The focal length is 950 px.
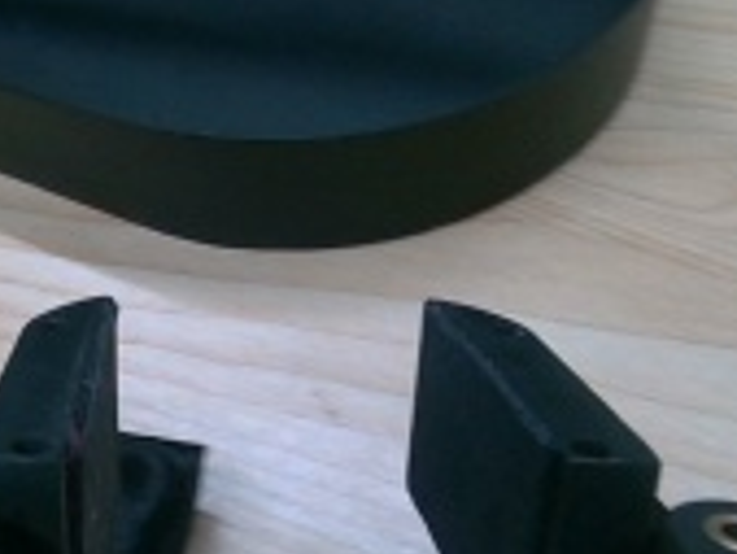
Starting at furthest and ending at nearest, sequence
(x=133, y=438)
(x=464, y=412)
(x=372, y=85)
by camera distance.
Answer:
1. (x=372, y=85)
2. (x=133, y=438)
3. (x=464, y=412)

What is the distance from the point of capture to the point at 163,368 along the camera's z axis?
17.2 centimetres

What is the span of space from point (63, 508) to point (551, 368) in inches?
1.81

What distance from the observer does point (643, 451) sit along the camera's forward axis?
0.256 ft

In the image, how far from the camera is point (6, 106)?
0.183 meters

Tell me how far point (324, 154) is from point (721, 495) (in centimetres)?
8.4

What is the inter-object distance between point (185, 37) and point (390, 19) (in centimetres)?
4.9

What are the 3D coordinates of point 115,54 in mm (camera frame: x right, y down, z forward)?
(-62, -54, 227)

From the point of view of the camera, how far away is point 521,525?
0.081 m

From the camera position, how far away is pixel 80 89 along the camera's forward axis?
21.9 centimetres

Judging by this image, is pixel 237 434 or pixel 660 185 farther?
pixel 660 185

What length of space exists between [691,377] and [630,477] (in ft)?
0.330

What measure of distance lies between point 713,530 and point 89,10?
21.0 centimetres

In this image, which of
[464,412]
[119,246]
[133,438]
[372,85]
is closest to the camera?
[464,412]

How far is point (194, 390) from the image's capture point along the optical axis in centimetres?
16.9

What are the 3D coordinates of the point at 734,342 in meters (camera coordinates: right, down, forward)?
(0.061, 0.012, 0.176)

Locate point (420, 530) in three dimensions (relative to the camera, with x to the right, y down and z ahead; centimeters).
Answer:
(0.8, 4.0, 15.3)

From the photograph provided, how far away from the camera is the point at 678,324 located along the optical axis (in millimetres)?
178

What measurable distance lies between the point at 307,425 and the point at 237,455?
0.013m

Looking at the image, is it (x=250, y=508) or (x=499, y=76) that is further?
(x=499, y=76)

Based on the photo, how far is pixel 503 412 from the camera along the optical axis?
8.6 centimetres

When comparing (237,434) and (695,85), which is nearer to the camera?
(237,434)

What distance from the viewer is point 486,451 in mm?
89
